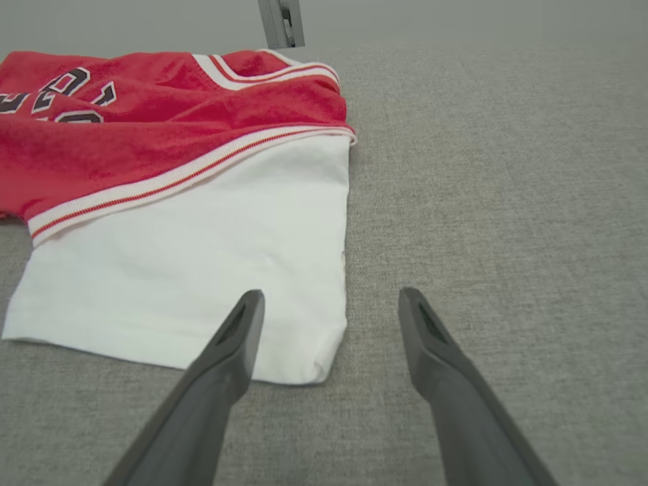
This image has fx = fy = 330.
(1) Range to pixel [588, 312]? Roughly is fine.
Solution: 11 cm
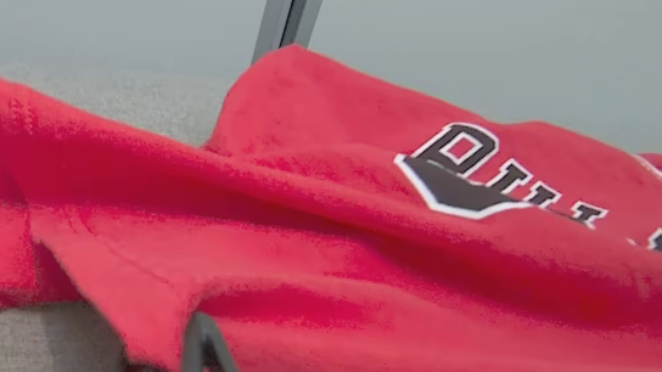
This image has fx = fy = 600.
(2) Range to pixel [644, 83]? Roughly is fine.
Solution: 96 cm
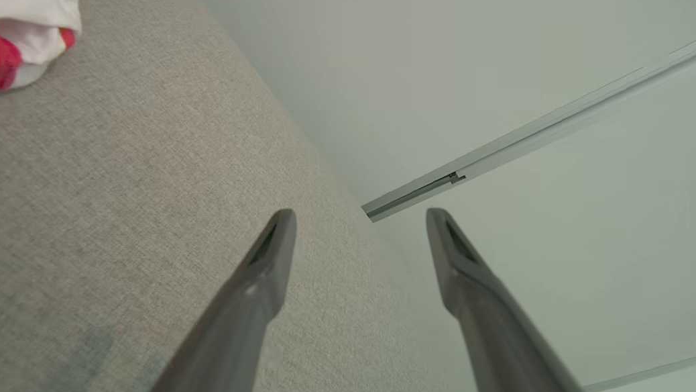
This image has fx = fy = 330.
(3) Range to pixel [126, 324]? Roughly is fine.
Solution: 15 cm
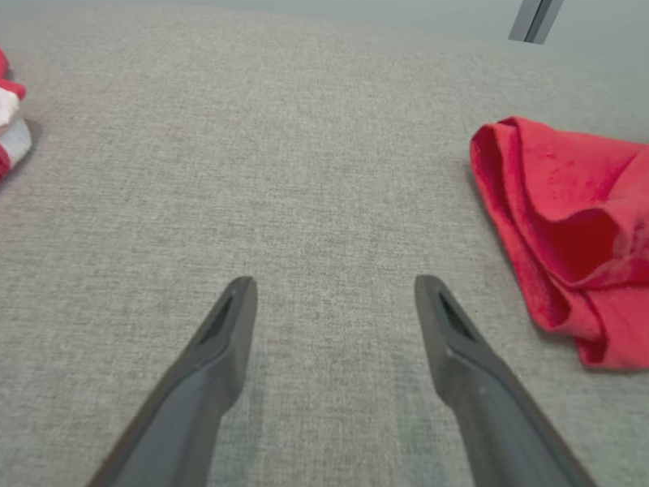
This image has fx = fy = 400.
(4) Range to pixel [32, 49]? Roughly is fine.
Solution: 26 cm
